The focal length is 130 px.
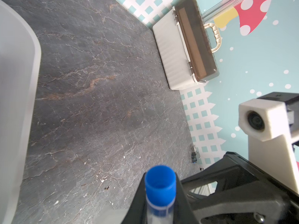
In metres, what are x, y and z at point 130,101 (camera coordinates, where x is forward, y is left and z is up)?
(0.362, 0.052, 0.028)

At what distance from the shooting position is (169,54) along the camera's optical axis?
562mm

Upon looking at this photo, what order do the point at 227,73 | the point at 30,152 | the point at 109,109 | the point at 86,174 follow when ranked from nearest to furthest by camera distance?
the point at 30,152 < the point at 86,174 < the point at 109,109 < the point at 227,73

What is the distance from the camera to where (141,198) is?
0.071m

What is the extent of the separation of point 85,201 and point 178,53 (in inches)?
21.53

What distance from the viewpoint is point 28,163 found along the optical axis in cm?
17.9

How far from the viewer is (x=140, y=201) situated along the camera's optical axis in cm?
6.8

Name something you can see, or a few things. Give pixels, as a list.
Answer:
- clear test tube (159, 213)

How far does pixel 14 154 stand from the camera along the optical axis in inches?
5.12

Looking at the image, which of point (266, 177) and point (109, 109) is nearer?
point (266, 177)

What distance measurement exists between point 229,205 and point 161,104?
0.416m

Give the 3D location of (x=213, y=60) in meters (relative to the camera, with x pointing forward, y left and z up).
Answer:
(0.479, -0.258, 0.195)

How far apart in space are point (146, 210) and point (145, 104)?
13.91 inches

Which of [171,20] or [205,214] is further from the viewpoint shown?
[171,20]

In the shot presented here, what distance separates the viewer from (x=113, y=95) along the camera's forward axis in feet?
1.052

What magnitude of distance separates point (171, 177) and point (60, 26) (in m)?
0.327

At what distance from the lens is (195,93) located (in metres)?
0.690

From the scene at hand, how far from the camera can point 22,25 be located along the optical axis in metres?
0.155
